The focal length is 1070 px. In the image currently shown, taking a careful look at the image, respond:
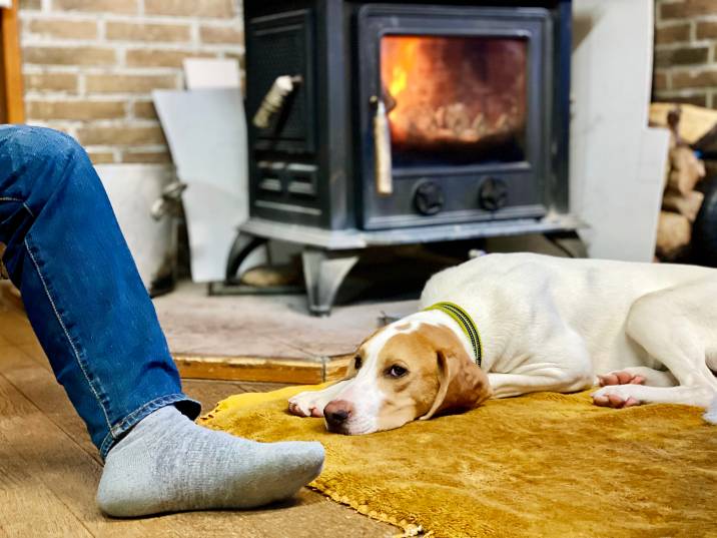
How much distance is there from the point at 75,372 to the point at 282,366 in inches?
37.3

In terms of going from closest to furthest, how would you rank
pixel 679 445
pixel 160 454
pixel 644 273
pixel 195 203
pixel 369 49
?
pixel 160 454, pixel 679 445, pixel 644 273, pixel 369 49, pixel 195 203

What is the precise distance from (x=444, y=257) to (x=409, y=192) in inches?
31.8

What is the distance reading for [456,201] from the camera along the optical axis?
3316 mm

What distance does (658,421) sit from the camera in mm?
2166

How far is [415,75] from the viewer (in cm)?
324

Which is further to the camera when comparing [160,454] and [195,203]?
[195,203]

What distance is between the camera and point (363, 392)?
2086 mm

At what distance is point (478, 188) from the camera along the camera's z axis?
3.35 metres

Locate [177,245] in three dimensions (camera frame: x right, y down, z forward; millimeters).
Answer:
(-678, -86, 4020)

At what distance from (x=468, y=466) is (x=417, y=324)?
0.39m

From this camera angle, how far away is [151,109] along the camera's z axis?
3.92 metres

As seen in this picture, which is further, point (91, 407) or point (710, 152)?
point (710, 152)

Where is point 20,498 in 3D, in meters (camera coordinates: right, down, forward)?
(-0.57, 0.39, 1.82)

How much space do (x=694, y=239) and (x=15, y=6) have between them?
2465mm

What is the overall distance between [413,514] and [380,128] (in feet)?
5.43

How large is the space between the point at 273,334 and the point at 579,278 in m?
0.86

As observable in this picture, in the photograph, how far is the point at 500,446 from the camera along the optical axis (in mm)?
1996

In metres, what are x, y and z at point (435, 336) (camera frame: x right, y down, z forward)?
(0.15, 0.13, 2.15)

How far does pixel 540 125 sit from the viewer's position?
3451 mm

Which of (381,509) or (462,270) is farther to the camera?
(462,270)

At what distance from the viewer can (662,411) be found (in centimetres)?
223

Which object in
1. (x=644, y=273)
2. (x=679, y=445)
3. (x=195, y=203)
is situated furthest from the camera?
(x=195, y=203)
